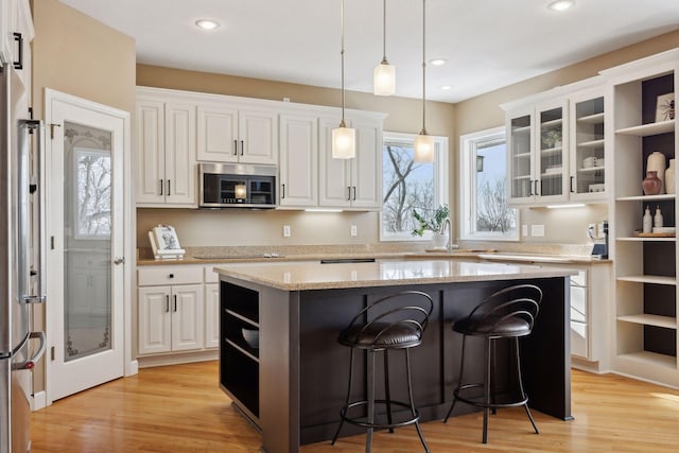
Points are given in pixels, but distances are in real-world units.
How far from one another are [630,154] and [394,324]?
9.73 feet

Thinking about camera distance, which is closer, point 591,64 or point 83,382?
point 83,382

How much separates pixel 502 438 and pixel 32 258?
9.35 ft

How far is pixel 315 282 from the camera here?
258 centimetres

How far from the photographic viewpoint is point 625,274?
4453 millimetres

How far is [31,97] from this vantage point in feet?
11.8

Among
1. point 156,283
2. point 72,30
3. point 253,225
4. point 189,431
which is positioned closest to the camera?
point 189,431

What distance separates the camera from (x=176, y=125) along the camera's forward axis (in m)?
4.98

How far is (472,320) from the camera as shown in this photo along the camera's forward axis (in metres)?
3.08

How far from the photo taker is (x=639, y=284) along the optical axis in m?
4.55

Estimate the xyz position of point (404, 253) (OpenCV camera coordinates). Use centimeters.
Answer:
(71, 29, 598)

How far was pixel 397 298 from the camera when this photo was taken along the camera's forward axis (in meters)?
3.21

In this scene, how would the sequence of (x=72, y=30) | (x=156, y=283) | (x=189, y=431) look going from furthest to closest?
(x=156, y=283) > (x=72, y=30) > (x=189, y=431)

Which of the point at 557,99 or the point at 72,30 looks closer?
the point at 72,30

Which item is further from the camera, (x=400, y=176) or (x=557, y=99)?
(x=400, y=176)

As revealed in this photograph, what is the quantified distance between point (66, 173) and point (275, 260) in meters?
1.96

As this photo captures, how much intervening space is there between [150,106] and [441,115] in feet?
11.4

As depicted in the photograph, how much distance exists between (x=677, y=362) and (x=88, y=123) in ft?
15.1

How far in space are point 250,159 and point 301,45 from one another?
48.3 inches

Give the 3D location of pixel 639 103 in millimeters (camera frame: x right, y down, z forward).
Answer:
(2463, -1011, 4492)

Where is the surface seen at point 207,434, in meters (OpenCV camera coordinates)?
(-0.75, 1.18, 3.10)

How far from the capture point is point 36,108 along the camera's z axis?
11.8 feet

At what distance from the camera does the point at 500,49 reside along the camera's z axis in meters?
4.77
